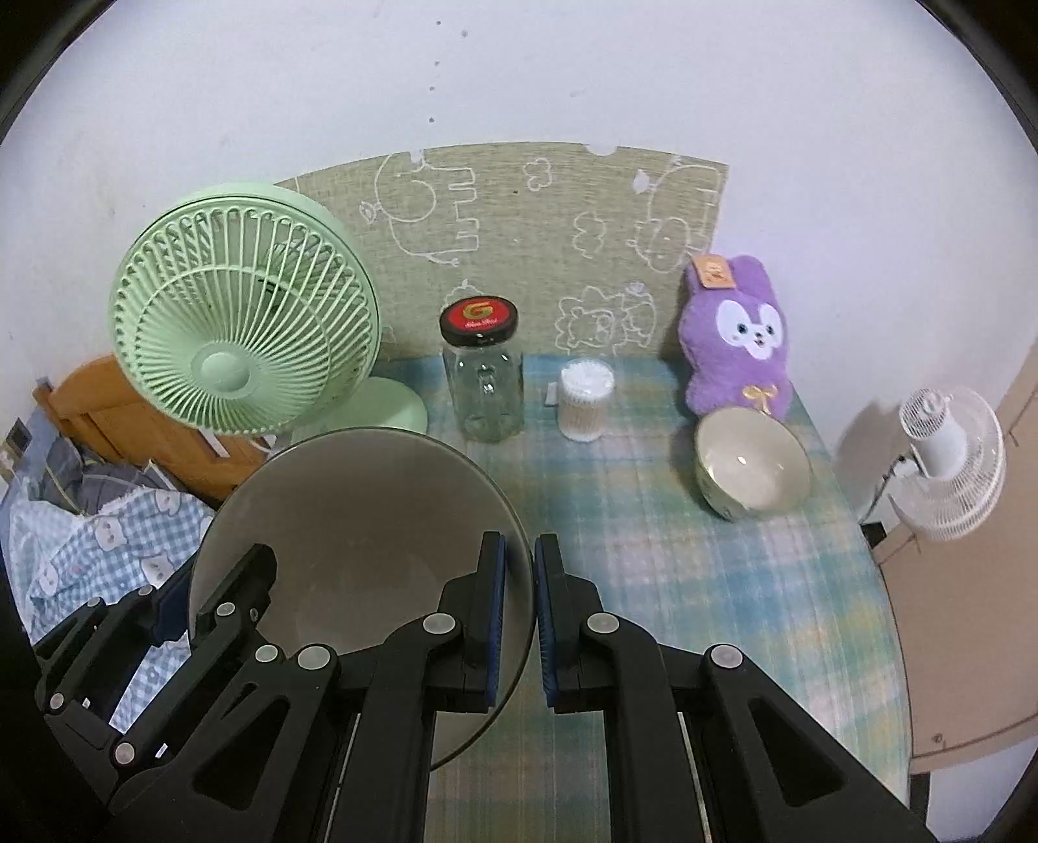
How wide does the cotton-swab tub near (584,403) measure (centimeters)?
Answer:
5.2 centimeters
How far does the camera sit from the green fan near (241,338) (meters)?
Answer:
0.195 meters
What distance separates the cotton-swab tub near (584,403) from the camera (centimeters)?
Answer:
38.1 centimeters
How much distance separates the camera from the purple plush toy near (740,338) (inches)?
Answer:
14.0 inches
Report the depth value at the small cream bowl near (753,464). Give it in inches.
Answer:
14.0 inches
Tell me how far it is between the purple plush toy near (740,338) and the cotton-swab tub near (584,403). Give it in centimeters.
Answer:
18.0 centimeters
